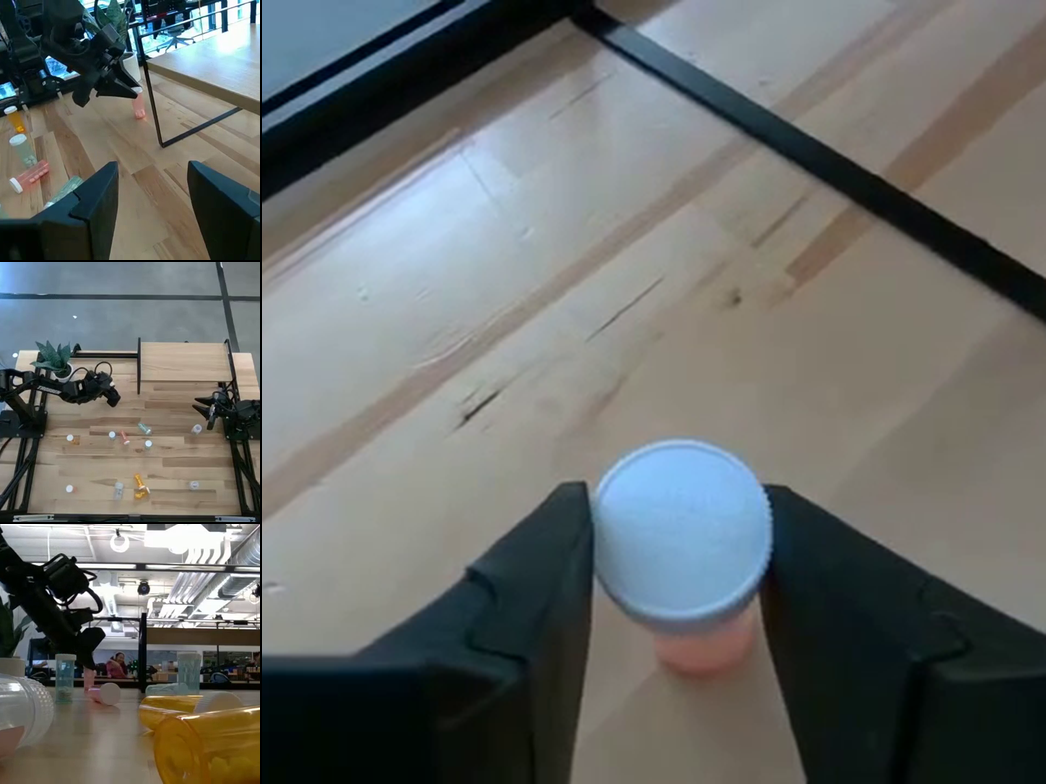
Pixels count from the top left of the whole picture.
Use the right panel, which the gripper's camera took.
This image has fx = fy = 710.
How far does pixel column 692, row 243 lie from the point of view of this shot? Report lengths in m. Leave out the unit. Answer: 0.198
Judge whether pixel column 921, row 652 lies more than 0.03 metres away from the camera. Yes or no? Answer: Yes.
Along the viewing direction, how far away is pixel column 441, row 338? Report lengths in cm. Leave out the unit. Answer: 18.5
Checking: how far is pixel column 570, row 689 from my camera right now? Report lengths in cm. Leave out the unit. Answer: 7.8
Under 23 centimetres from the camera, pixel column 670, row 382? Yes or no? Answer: Yes.
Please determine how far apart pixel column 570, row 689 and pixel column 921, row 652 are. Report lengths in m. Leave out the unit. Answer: 0.038
